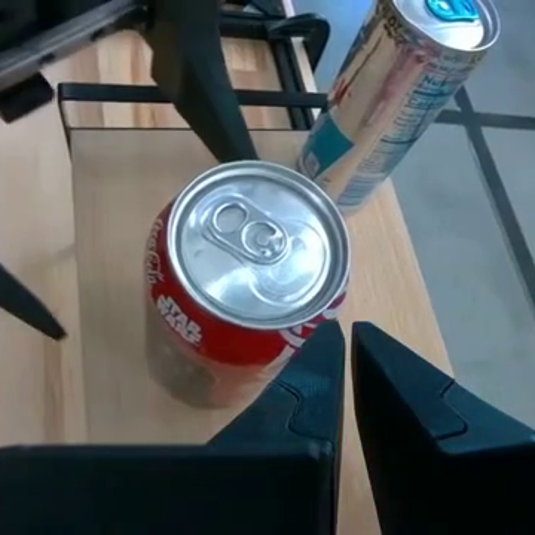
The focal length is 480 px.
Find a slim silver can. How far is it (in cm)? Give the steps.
Position in the image: (396, 97)
Edges: (348, 55), (434, 119)
Span in the image = √((434 − 348)² + (119 − 55)²) = 107 px
Real span ≈ 5.0 cm
Distance = focal length × real span ÷ span in the image = 480 × 5.0 ÷ 107 = 22.4 cm
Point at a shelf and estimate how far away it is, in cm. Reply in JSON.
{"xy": [106, 223], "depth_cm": 25.8}
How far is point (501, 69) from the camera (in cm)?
214.0
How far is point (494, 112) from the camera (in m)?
2.000
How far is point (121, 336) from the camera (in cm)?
23.6
